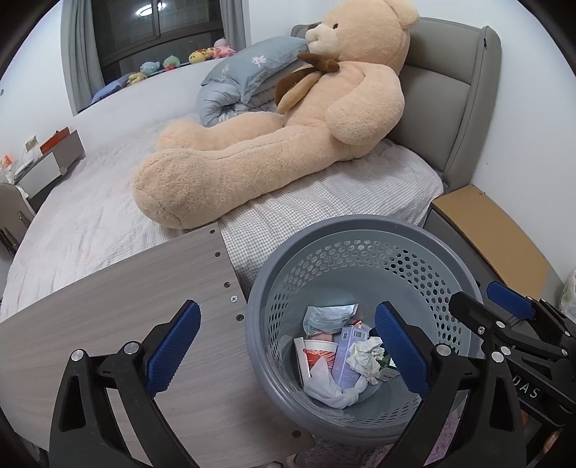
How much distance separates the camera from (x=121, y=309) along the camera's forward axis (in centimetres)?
22.1

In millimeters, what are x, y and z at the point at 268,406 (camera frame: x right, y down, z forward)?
(-18, 148, 157)

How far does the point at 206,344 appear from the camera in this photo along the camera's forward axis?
19.9 cm

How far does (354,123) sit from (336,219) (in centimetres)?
29.6

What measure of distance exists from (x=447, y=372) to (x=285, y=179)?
0.506m

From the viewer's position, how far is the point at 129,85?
1.029 meters

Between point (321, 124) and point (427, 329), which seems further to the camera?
point (321, 124)

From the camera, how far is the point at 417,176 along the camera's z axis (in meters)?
0.594

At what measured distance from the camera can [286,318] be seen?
11.82 inches

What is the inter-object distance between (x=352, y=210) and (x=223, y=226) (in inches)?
11.79

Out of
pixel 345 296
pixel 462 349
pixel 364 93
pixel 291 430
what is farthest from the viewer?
pixel 364 93

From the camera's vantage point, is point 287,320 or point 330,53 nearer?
point 287,320

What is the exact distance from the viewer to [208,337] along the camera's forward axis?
205mm

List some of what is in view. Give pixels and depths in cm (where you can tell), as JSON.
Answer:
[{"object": "large tan teddy bear", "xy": [274, 144], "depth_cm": 48.8}, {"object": "crumpled paper ball", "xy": [365, 355], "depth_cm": 31.0}, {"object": "bed", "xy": [90, 216]}, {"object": "light wood board", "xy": [119, 299], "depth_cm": 23.1}, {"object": "white tissue", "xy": [329, 387], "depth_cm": 29.1}, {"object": "red-and-white carton", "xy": [317, 355], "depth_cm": 33.9}]

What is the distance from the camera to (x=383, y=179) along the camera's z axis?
58.3 cm

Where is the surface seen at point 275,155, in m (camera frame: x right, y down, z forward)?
(-0.031, -0.196, 0.478)

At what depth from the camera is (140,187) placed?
1.080ft

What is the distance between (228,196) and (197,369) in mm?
345
